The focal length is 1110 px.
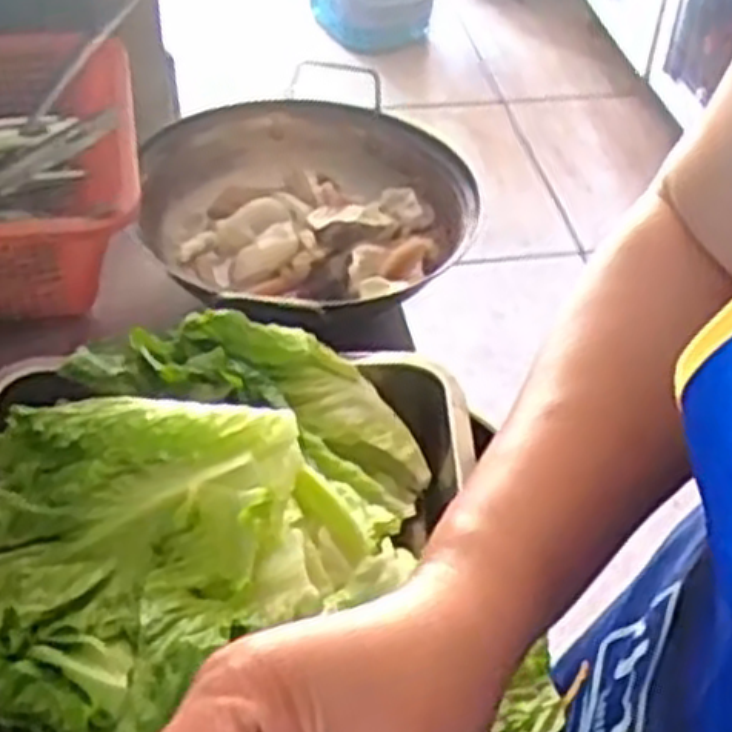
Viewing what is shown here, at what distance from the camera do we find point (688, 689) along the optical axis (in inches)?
14.04

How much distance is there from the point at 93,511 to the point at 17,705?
96mm

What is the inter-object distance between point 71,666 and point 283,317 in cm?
28.2

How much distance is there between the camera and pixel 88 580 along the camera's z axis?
0.51m

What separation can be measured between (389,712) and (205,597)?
0.22 meters

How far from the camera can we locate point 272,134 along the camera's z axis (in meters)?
0.92

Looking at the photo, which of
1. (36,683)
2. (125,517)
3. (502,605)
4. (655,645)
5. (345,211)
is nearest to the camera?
(502,605)

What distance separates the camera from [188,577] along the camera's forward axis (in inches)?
19.75

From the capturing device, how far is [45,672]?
0.47 metres

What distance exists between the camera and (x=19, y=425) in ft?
1.84

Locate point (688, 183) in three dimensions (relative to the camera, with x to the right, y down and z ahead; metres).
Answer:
(0.123, -0.070, 0.422)

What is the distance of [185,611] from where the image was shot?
0.48 m

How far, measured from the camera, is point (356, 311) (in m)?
0.74

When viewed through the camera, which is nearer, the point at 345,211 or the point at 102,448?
the point at 102,448

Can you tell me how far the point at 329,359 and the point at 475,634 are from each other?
1.275 ft

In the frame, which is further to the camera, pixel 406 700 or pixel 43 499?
pixel 43 499

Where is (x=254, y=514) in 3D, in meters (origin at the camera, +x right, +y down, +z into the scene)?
(-0.048, 0.064, 0.482)

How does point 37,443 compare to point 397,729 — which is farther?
point 37,443

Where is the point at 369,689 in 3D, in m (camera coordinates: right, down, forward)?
(0.001, 0.088, 0.301)

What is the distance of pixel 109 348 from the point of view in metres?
0.67

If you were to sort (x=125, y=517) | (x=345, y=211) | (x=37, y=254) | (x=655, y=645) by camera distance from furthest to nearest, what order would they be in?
(x=345, y=211) > (x=37, y=254) > (x=125, y=517) > (x=655, y=645)

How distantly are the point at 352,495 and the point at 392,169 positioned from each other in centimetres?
40.7
